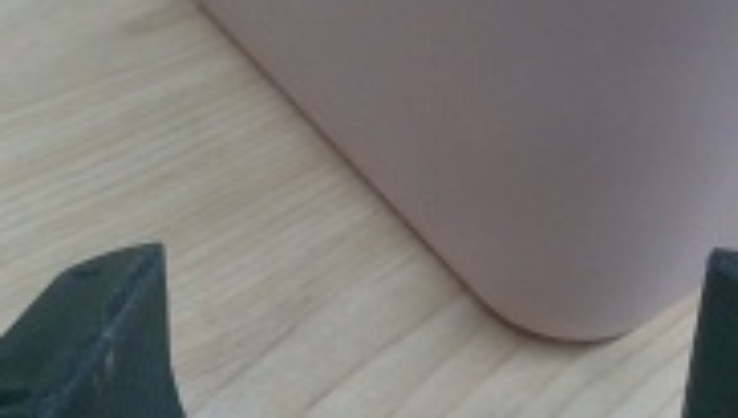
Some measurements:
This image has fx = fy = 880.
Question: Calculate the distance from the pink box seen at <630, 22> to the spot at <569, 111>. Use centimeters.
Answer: The spot at <569, 111> lies at a distance from the pink box seen at <630, 22> of about 1.6 centimeters.

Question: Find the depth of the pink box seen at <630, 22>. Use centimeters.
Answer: The range from the camera to the pink box seen at <630, 22> is 10.3 centimeters.

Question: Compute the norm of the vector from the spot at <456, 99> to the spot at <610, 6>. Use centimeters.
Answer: The straight-line distance between the spot at <456, 99> and the spot at <610, 6> is 3.4 centimeters.

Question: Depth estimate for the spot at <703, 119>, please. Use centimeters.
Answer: The spot at <703, 119> is at a depth of 11.3 centimeters.

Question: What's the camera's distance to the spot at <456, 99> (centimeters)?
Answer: The camera is separated from the spot at <456, 99> by 13.3 centimeters.

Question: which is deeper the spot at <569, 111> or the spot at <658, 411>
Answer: Of the spot at <569, 111> and the spot at <658, 411>, the more distant from the viewpoint is the spot at <658, 411>.

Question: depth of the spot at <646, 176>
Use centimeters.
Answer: The image puts the spot at <646, 176> at a depth of 12.0 centimeters.

